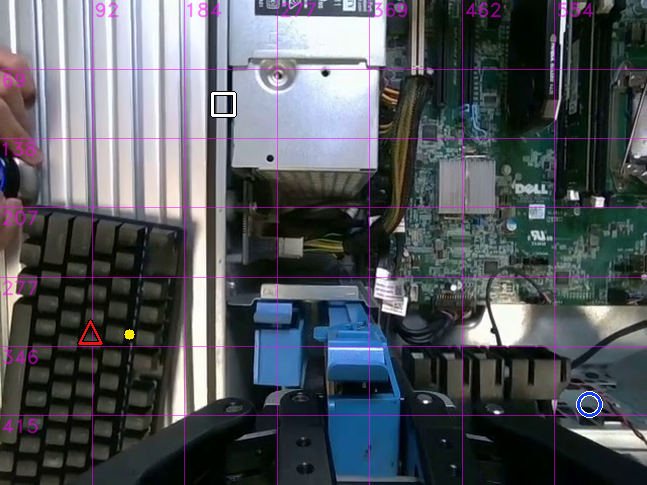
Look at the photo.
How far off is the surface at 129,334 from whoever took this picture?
Approximately 31.0 centimetres.
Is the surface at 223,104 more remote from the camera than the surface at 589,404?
No.
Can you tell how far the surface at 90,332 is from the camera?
Approximately 31.0 centimetres.
